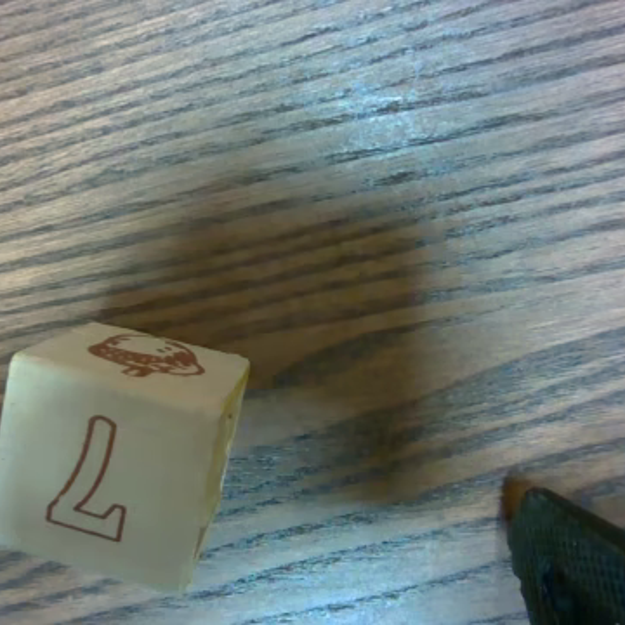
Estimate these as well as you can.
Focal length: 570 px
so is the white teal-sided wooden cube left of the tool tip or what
Yep

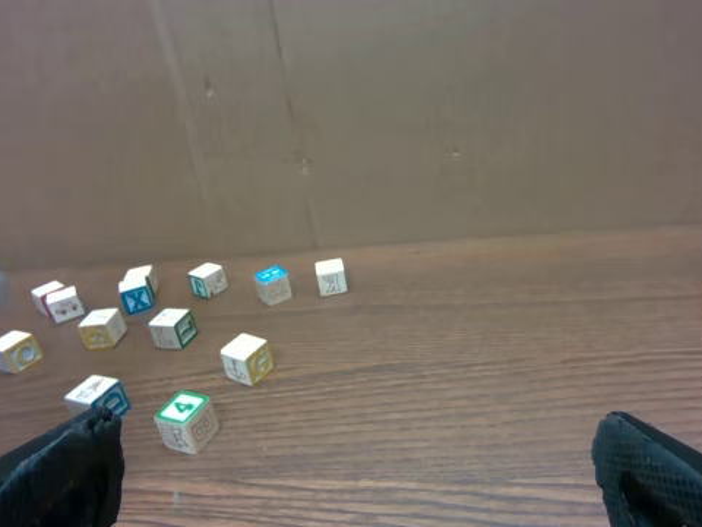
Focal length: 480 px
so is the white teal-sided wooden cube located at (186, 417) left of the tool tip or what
Yep

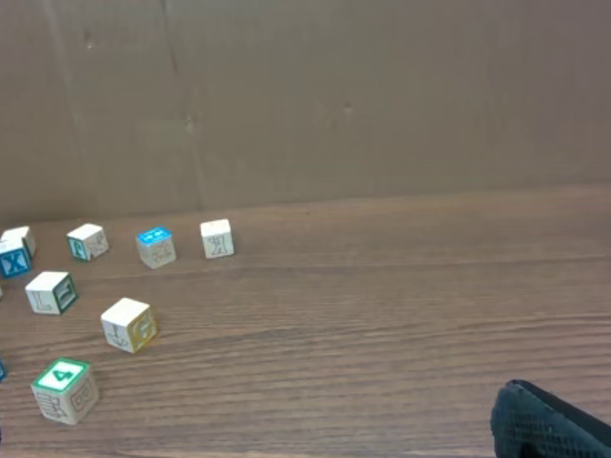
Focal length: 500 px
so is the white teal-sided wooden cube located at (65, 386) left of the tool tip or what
Yep

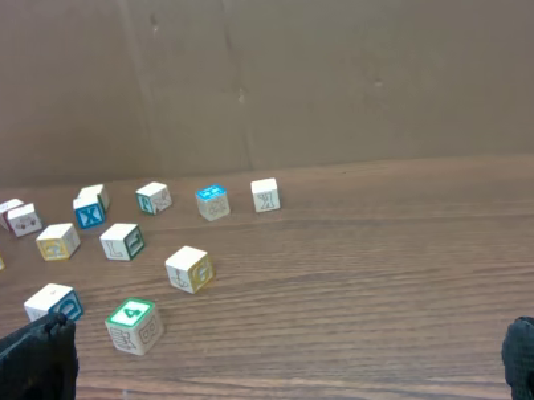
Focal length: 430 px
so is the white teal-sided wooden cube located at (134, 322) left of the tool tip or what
Yep

